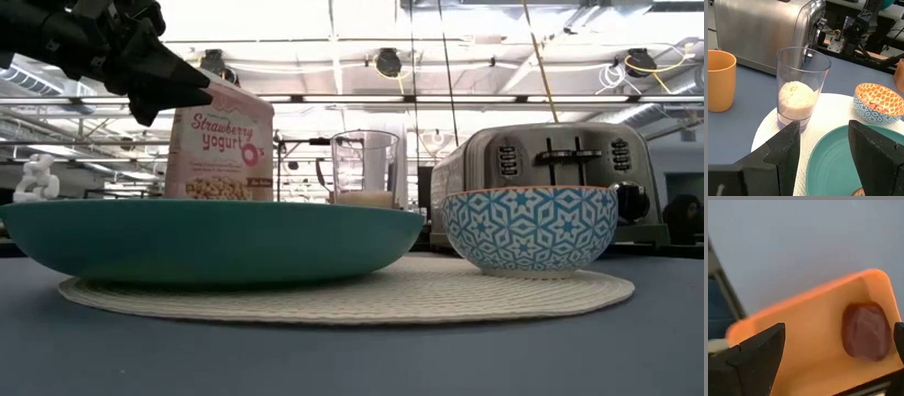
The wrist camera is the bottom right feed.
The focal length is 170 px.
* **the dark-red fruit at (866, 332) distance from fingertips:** 0.137 m
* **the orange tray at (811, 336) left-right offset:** 0.029 m to the left
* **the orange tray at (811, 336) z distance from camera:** 0.285 m
